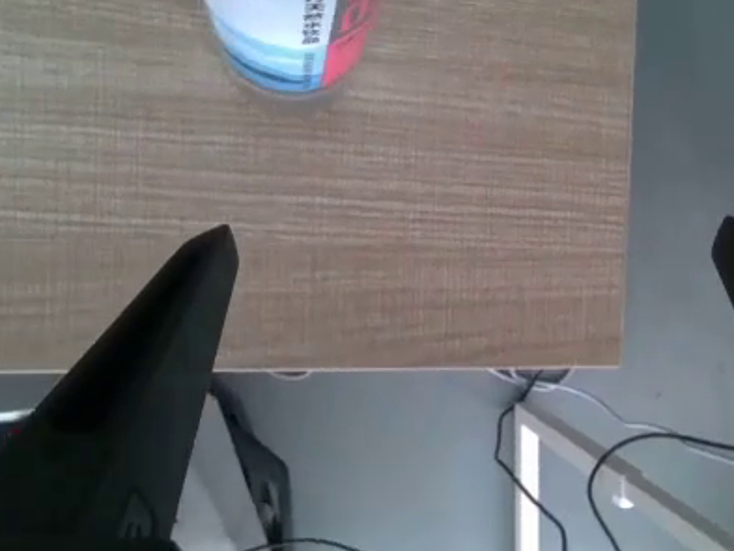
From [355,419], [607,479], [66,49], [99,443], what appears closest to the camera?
[99,443]

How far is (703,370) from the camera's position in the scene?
45.20 inches

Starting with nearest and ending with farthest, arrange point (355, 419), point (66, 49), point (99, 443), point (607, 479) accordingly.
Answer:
point (99, 443), point (66, 49), point (607, 479), point (355, 419)

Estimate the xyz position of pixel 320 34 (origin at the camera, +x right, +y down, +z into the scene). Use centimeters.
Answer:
(-1.3, -6.8, 17.4)

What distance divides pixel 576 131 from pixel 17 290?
263mm

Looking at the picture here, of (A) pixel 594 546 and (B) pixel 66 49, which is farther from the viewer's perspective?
(A) pixel 594 546

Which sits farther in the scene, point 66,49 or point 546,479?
point 546,479

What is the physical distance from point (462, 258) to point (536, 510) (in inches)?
36.51

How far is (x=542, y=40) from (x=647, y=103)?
96.6cm

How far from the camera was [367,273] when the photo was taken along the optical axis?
285mm

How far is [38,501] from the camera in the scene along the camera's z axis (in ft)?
0.231

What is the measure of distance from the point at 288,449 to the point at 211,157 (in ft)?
2.739

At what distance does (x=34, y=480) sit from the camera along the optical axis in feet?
0.239

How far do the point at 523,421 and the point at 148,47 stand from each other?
0.950 metres

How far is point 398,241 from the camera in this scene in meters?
0.287

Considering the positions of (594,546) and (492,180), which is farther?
(594,546)

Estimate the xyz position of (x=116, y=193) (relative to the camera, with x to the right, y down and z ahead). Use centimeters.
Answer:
(-10.5, -3.5, 26.9)

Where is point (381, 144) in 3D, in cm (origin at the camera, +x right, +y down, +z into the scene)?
(0.8, -6.1, 28.4)

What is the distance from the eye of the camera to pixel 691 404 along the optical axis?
1146mm

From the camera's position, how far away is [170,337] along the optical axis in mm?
96

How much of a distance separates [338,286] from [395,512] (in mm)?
872

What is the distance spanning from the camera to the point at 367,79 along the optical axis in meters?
0.282

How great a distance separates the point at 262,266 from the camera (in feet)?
0.914
